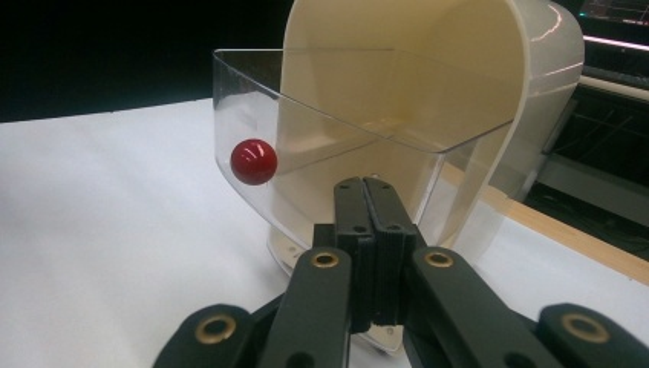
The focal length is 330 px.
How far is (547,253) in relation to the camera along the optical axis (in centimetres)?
34.5

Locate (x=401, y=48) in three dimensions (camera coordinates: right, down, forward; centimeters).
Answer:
(6.0, -10.6, 26.0)

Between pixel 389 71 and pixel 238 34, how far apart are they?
0.862m

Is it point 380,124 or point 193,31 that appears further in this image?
point 193,31

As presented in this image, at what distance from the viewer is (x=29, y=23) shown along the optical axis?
2.074 feet

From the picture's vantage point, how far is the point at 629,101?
91.3 cm

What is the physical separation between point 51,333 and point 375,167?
21.7 centimetres

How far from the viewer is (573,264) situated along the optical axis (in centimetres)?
33.7

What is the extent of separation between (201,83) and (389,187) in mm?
986

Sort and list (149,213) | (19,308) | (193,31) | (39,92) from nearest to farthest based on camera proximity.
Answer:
1. (19,308)
2. (149,213)
3. (39,92)
4. (193,31)

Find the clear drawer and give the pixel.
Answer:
(345,144)

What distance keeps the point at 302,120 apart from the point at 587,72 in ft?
4.797

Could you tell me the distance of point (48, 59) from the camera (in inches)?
26.47

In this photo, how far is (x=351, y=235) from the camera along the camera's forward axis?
0.076m

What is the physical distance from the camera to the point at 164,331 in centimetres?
20.4

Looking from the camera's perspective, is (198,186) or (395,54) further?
(198,186)

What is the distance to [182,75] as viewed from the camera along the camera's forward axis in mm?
907

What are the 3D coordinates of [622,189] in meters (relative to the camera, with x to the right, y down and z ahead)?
(1.293, 0.024, 1.439)
